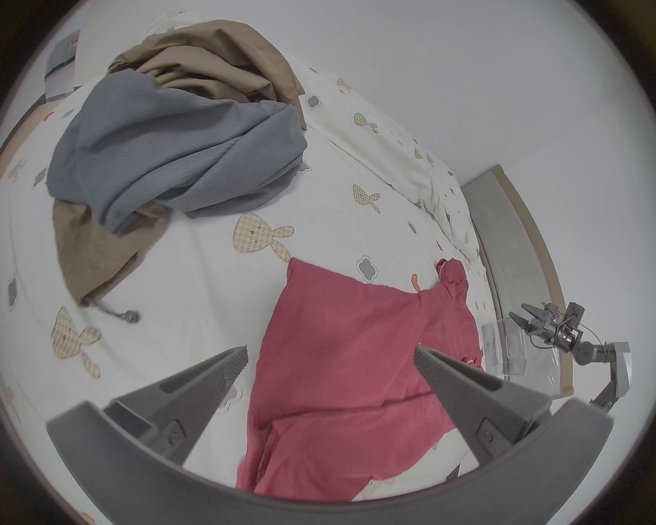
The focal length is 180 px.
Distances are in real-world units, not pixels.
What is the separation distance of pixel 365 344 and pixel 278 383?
12.8cm

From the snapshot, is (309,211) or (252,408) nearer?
(252,408)

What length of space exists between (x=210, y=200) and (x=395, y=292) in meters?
0.30

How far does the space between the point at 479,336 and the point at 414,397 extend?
0.51 metres

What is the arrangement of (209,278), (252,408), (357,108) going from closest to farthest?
1. (252,408)
2. (209,278)
3. (357,108)

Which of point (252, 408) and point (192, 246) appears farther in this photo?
point (192, 246)

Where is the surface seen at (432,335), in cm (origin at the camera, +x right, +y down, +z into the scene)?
(22.4, 15.5, 32.9)

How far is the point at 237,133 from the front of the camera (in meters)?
0.14

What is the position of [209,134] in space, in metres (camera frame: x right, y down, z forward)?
(-0.114, -0.124, 0.127)

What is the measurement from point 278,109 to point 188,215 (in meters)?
0.17

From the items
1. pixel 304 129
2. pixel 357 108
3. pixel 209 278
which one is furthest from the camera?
pixel 357 108

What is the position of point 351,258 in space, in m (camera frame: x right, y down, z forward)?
(0.039, -0.007, 0.291)

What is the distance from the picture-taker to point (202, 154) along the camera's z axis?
0.13 metres

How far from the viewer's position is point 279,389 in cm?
15.5

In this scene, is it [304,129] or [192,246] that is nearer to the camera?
[192,246]

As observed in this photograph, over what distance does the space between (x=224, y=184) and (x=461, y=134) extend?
1.24 metres

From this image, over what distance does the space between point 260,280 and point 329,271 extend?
0.300ft

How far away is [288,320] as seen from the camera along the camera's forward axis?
19.0 cm

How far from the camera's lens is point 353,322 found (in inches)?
9.22

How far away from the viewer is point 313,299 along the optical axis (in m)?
0.21

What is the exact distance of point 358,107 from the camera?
437 mm

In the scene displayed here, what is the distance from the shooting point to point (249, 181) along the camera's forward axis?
0.18 metres

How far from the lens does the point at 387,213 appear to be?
412 millimetres
